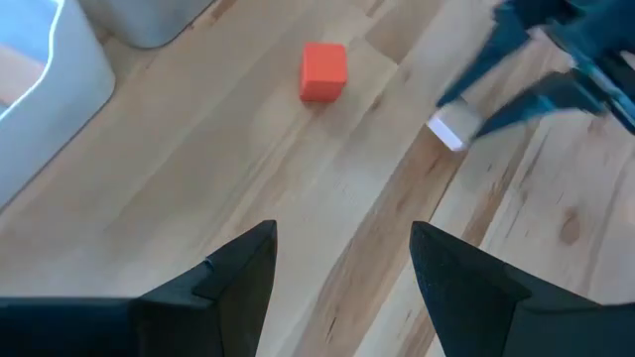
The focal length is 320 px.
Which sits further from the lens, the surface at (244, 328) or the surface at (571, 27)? The surface at (571, 27)
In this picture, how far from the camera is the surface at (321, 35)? 265mm
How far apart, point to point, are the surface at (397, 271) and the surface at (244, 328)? 179mm
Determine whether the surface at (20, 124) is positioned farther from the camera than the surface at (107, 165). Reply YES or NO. NO
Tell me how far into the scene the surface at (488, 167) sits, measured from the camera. 269mm
